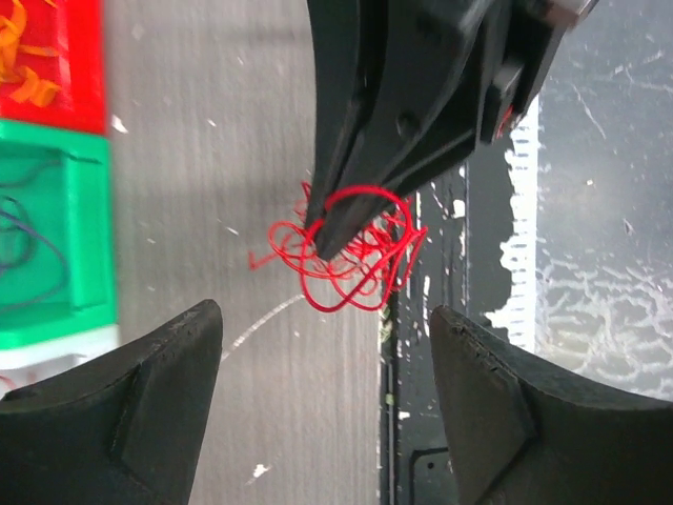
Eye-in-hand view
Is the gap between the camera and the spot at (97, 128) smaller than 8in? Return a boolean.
False
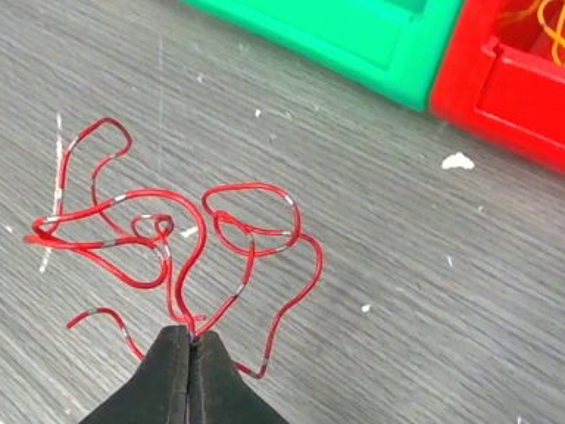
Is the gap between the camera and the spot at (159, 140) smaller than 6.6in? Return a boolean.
False
